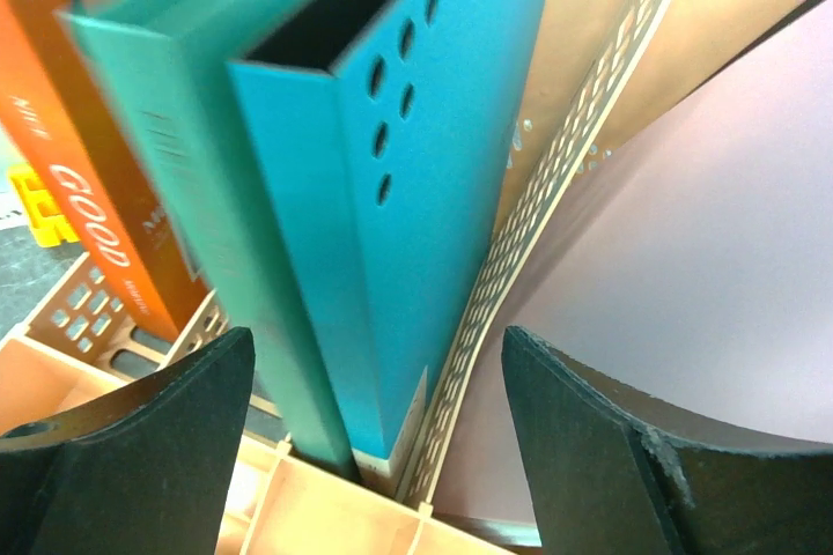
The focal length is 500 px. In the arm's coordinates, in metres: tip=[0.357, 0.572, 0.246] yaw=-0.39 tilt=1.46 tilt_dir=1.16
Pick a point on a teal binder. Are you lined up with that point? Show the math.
Teal binder: pixel (159, 43)
Going straight down, the gripper lands at: (368, 358)
Offset right in the image ≈ -0.049 m
Offset up in the image ≈ 0.010 m
Image right, in the arm's axes = (cos(yaw), sin(yaw)) = (cos(-0.39), sin(-0.39)) = (0.925, -0.380)
Image up, in the arm's axes = (-sin(yaw), cos(yaw)) = (0.380, 0.925)
Move = offset right * image right + offset up * image up = -0.049 * (0.925, -0.380) + 0.010 * (0.380, 0.925) = (-0.042, 0.028) m
New position = tip + move = (0.357, 0.572) + (-0.042, 0.028) = (0.315, 0.600) m
Distance to move = sqrt((-0.042)^2 + 0.028^2) = 0.050 m
Lined up (within 0.02 m)? 0.050 >= 0.02, so no
